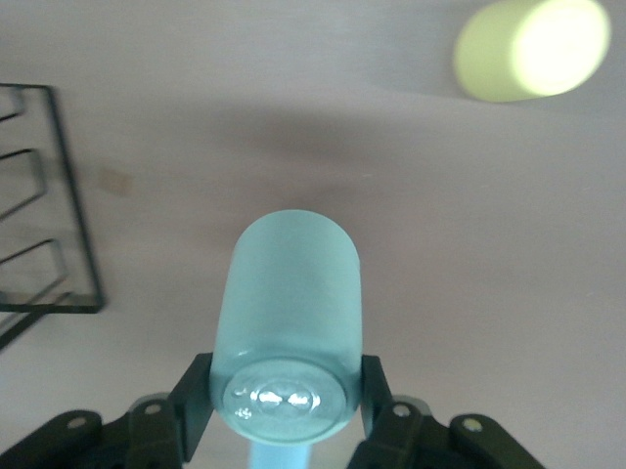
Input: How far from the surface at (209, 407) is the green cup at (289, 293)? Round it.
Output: Somewhere around 5 cm.
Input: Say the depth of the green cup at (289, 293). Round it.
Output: It's about 14 cm away.
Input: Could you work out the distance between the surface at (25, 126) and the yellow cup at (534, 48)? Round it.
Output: approx 41 cm
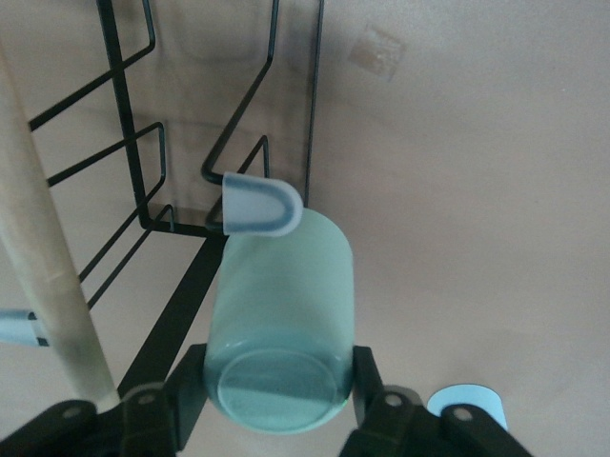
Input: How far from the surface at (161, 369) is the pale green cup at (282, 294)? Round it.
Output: Somewhere around 9 cm.
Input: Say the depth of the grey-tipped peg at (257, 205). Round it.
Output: It's about 11 cm away.
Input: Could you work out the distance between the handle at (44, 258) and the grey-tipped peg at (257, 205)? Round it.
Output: approx 6 cm
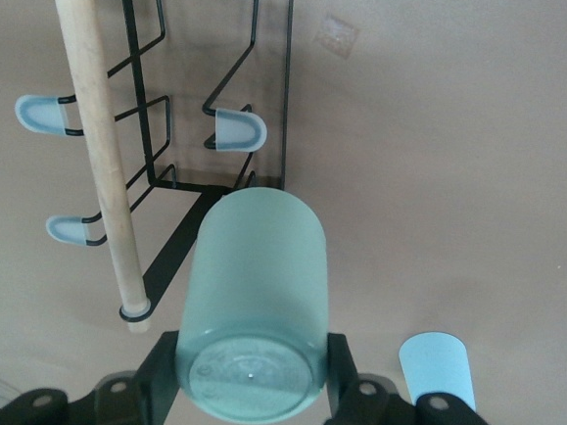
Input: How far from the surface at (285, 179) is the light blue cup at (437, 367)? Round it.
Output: Somewhere around 26 cm.
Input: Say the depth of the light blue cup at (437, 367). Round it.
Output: It's about 40 cm away.
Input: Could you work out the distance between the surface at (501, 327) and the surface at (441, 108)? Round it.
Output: approx 26 cm
